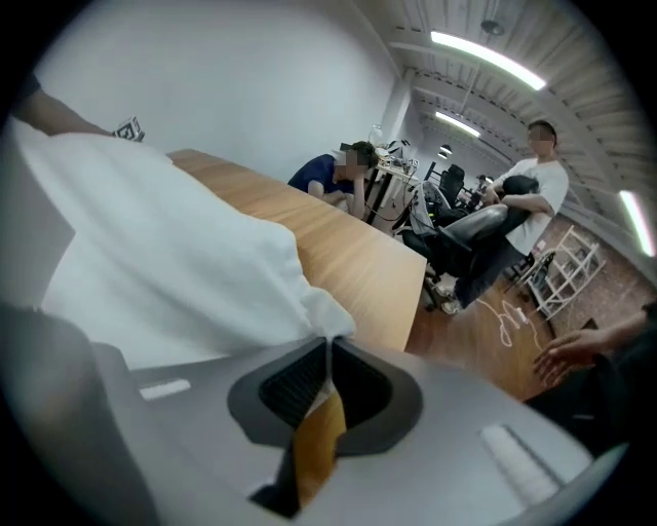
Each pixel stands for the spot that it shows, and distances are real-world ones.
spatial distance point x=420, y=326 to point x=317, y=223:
1226 millimetres
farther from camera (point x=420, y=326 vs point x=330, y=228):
Point x=420, y=326
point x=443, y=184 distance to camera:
2248 millimetres
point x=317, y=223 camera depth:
248 millimetres
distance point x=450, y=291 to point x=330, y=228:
1676 millimetres
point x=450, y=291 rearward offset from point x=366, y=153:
510 millimetres
